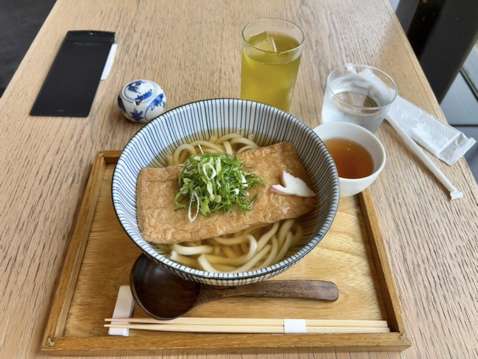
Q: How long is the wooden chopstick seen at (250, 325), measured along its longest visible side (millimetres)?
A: roughly 219 millimetres
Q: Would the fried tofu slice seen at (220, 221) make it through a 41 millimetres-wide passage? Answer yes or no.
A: no
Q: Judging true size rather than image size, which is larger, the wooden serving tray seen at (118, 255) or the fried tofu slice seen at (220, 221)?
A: the wooden serving tray
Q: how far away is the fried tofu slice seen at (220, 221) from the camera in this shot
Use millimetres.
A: roughly 416 millimetres
